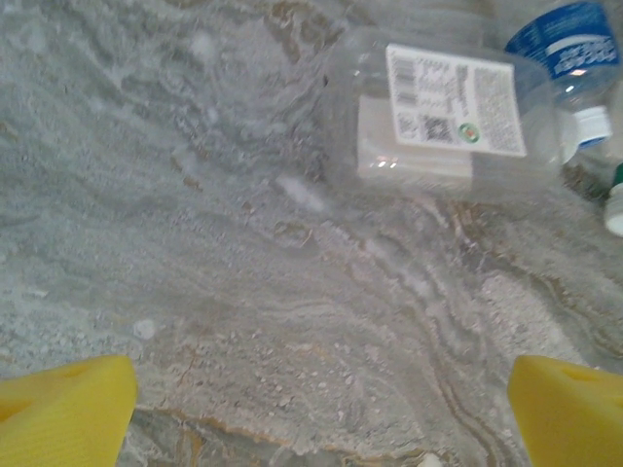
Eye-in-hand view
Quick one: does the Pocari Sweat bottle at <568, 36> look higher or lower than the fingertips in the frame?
higher

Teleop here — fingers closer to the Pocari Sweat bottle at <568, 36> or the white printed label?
the white printed label

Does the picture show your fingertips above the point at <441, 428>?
yes

